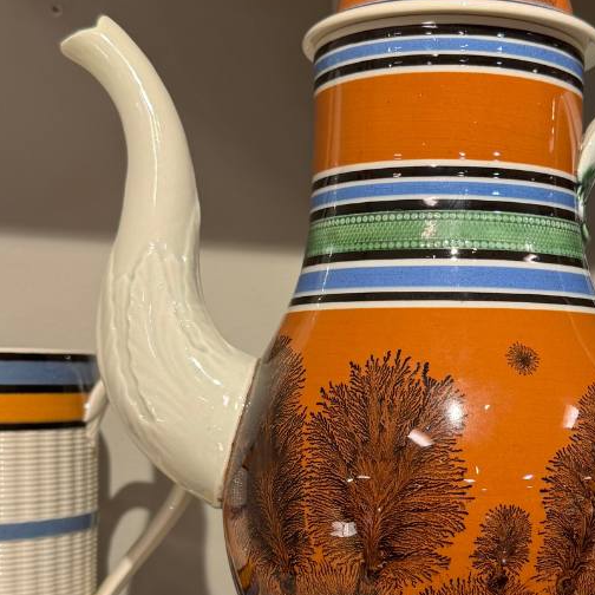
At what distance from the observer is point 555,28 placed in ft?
1.34

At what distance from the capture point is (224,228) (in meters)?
0.65

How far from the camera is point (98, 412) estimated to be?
20.7 inches

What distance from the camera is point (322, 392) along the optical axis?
0.37 m

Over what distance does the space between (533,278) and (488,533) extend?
85 millimetres

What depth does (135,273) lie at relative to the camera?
429 millimetres

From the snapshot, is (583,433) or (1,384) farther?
(1,384)

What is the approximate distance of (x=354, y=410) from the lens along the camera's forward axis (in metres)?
0.36

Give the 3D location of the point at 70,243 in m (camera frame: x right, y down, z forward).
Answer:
(-0.11, -0.03, 0.63)

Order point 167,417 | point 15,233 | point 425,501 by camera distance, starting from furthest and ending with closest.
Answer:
point 15,233
point 167,417
point 425,501

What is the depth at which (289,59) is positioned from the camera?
68 cm

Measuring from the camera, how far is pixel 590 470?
36cm

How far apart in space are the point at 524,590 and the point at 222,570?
324 millimetres

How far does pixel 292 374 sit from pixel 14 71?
0.30 metres

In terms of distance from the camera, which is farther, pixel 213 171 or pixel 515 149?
pixel 213 171

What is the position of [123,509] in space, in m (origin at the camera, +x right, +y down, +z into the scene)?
(-0.09, 0.11, 0.63)

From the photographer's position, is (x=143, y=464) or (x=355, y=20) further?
(x=143, y=464)

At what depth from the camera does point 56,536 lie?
19.8 inches

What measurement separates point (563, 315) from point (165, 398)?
139 millimetres

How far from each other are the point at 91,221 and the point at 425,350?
31cm

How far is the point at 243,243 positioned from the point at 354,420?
307 mm

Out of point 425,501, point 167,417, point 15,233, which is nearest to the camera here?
point 425,501

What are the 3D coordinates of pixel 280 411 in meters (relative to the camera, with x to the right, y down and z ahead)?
(-0.01, 0.04, 0.38)
